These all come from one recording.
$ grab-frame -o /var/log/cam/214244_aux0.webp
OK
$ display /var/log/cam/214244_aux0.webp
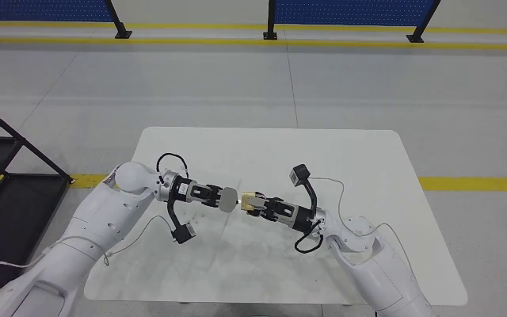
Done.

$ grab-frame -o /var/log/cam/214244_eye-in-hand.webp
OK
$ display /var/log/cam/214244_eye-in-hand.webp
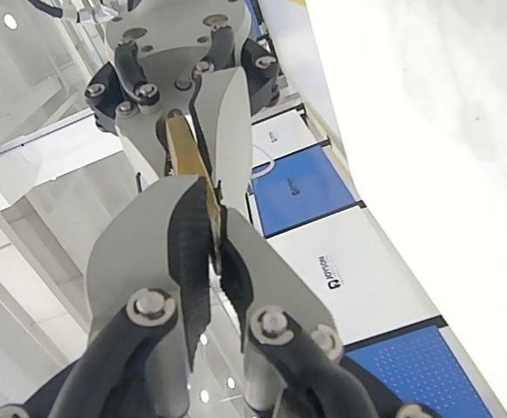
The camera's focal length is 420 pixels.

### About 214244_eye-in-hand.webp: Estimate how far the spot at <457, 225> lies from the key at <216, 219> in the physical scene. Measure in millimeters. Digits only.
317

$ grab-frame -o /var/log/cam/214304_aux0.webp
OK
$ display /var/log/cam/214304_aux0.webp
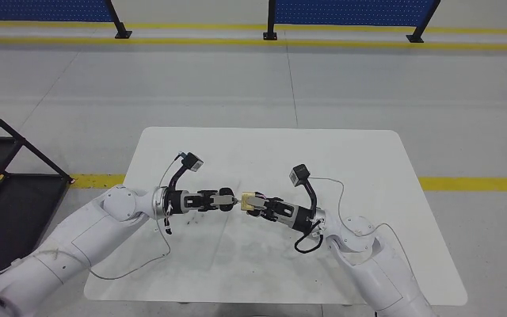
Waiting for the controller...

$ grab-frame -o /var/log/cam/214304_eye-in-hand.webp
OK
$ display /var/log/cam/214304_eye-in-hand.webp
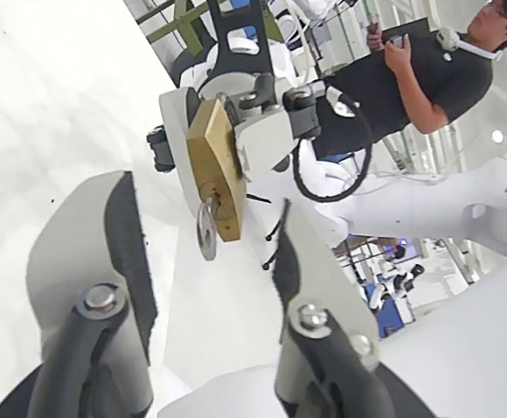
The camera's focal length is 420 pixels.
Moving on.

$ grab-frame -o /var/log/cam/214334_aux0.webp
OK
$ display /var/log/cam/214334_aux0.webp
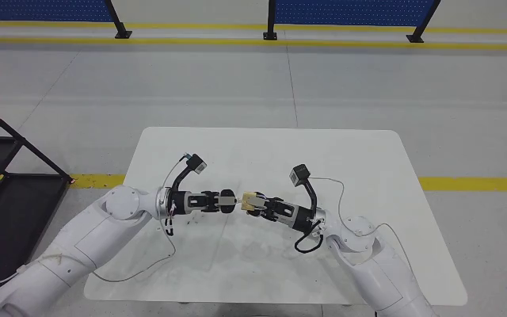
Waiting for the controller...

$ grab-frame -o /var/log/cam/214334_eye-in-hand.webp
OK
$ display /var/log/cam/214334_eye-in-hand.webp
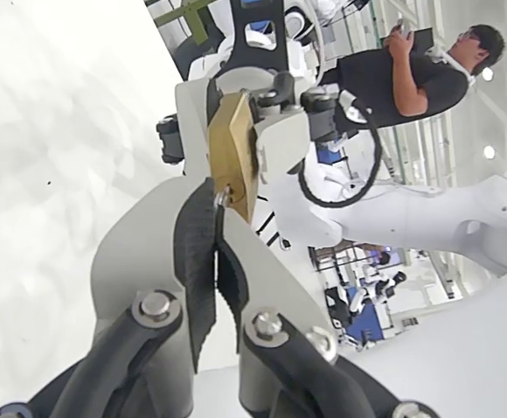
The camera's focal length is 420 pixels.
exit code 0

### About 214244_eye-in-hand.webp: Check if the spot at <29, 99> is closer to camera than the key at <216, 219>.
No

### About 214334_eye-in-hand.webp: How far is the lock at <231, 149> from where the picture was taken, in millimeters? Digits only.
137

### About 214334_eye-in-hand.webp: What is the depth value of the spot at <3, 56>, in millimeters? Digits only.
290

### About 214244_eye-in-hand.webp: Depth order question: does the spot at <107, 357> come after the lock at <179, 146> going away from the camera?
No

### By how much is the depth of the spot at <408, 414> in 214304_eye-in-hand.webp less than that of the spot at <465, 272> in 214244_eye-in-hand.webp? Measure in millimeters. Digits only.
320

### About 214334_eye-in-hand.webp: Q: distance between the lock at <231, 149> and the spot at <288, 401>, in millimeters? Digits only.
81

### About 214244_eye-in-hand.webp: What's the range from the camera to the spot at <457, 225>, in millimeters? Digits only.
380

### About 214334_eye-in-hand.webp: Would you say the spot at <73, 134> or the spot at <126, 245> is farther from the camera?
spot at <73, 134>

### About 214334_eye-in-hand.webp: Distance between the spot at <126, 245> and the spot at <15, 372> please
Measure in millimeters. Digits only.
183

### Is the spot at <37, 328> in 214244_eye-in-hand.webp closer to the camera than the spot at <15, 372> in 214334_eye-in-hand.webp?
No

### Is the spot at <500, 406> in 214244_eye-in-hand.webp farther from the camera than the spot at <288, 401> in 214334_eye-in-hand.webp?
Yes

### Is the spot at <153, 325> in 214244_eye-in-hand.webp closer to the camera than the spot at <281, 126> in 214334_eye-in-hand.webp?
Yes

